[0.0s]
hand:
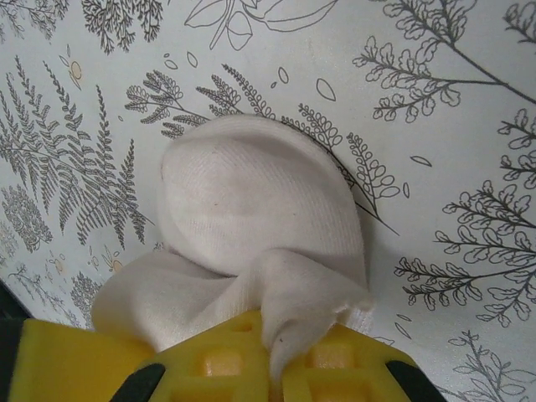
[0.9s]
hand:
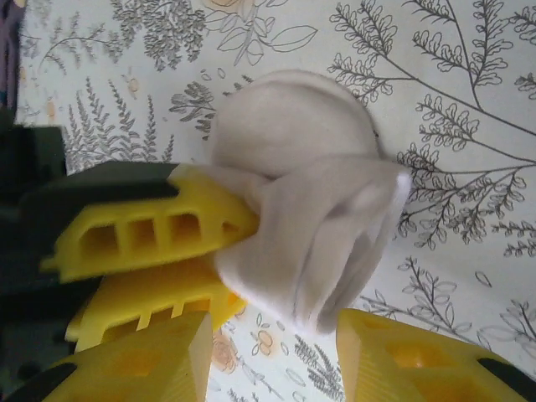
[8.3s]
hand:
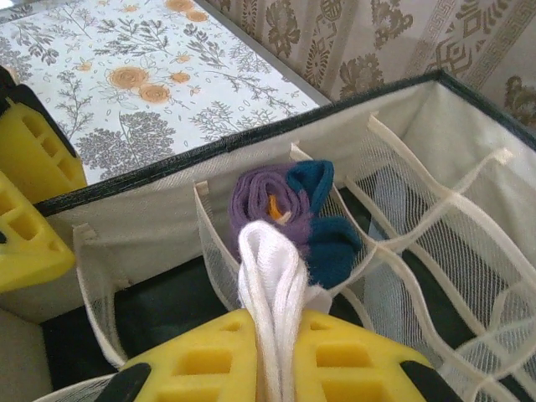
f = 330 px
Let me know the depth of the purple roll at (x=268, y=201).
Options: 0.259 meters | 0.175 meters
0.175 meters
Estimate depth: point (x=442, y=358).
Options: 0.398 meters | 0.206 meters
0.206 meters
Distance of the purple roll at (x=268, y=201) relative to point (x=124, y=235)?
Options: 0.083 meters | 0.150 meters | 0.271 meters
0.083 meters
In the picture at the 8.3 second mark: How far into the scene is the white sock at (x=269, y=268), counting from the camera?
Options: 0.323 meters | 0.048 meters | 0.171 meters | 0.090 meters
0.090 meters
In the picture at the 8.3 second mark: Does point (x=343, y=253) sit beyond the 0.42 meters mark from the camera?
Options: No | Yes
No
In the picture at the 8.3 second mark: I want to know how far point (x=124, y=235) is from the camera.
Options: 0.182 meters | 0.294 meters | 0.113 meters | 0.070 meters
0.182 meters
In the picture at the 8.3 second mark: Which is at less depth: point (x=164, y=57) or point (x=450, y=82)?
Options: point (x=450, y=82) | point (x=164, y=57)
point (x=450, y=82)
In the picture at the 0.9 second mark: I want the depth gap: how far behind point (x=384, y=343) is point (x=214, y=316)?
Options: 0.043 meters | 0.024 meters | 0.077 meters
0.043 meters
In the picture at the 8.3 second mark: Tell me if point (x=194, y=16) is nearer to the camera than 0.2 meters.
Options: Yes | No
No
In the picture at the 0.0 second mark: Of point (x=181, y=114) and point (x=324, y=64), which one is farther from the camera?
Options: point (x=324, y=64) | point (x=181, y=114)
point (x=181, y=114)
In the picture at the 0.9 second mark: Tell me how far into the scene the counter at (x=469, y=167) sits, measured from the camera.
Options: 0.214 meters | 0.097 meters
0.097 meters
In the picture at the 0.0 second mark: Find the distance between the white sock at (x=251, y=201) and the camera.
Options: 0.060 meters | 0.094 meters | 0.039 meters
0.094 meters
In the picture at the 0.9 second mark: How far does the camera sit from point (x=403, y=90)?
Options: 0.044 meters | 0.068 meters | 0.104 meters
0.104 meters
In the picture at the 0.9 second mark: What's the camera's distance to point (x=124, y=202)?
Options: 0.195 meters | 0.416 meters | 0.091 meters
0.091 meters
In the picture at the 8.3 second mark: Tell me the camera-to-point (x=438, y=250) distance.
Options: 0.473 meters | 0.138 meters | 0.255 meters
0.255 meters
